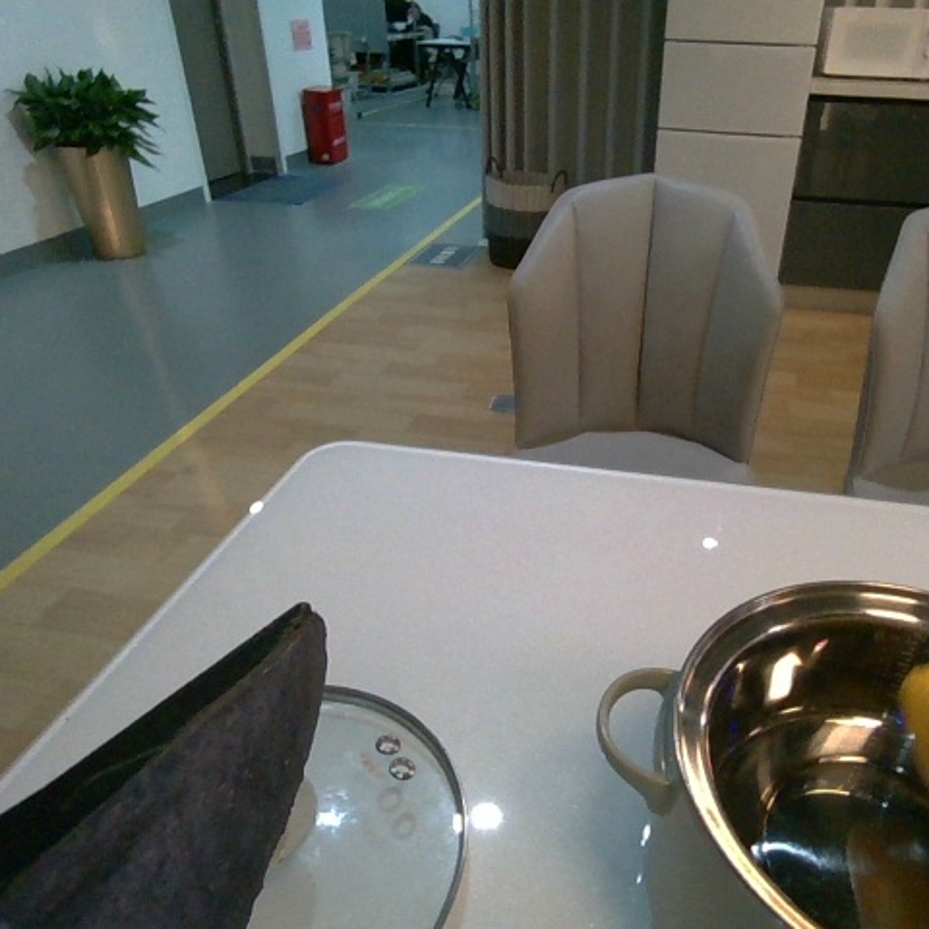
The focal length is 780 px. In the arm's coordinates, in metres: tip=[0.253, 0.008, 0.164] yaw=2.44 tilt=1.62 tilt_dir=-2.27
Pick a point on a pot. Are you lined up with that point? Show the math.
Pot: pixel (784, 746)
Going straight down, the gripper lands: below the picture
Offset right in the picture ≈ 0.123 m
Offset up in the picture ≈ 0.244 m
Picture right, in the arm's axes = (cos(yaw), sin(yaw)) = (cos(2.44), sin(2.44)) = (-0.764, 0.645)
Picture up, in the arm's axes = (-sin(yaw), cos(yaw)) = (-0.645, -0.764)
Move = offset right × picture right + offset up × picture up = 0.123 × (-0.764, 0.645) + 0.244 × (-0.645, -0.764) = (-0.251, -0.107) m
New position = tip + move = (0.253, 0.008) + (-0.251, -0.107) = (0.002, -0.099) m
Distance to move = √((-0.251)² + (-0.107)²) = 0.273 m
Lined up (within 0.02 m)? 0.273 ≥ 0.02, so no
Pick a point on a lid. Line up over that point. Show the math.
Lid: pixel (368, 794)
Going straight down, the gripper lands: below the picture
Offset right in the picture ≈ -0.128 m
Offset up in the picture ≈ 0.262 m
Picture right, in the arm's axes = (cos(yaw), sin(yaw)) = (cos(2.44), sin(2.44)) = (-0.764, 0.645)
Picture up, in the arm's axes = (-sin(yaw), cos(yaw)) = (-0.645, -0.764)
Move = offset right × picture right + offset up × picture up = -0.128 × (-0.764, 0.645) + 0.262 × (-0.645, -0.764) = (-0.071, -0.283) m
New position = tip + move = (0.253, 0.008) + (-0.071, -0.283) = (0.182, -0.275) m
Distance to move = √((-0.071)² + (-0.283)²) = 0.292 m
Lined up before the move (within 0.02 m)? 0.292 ≥ 0.02, so no
